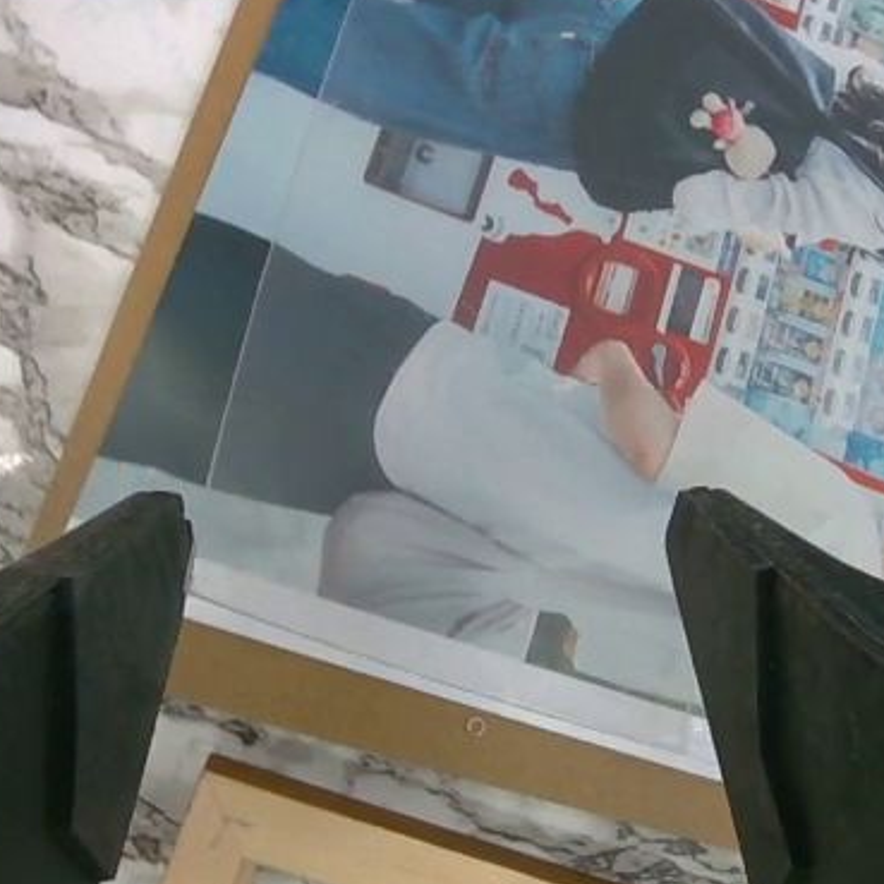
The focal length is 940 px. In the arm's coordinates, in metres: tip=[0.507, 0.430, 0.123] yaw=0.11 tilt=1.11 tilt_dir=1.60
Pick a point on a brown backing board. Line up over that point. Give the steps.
Brown backing board: pixel (235, 674)
Going straight down, the gripper lands at: (386, 552)
Offset right in the image ~ -0.036 m
Offset up in the image ~ -0.029 m
Image right, in the arm's axes = (cos(yaw), sin(yaw)) = (cos(0.11), sin(0.11)) = (0.994, 0.110)
Image up, in the arm's axes = (-sin(yaw), cos(yaw)) = (-0.110, 0.994)
Move = offset right * image right + offset up * image up = -0.036 * (0.994, 0.110) + (-0.029) * (-0.110, 0.994) = (-0.033, -0.033) m
New position = tip + move = (0.507, 0.430) + (-0.033, -0.033) = (0.474, 0.397) m
Distance to move = sqrt((-0.033)**2 + (-0.033)**2) = 0.047 m
Already lined up (within 0.02 m)? 0.047 >= 0.02, so no
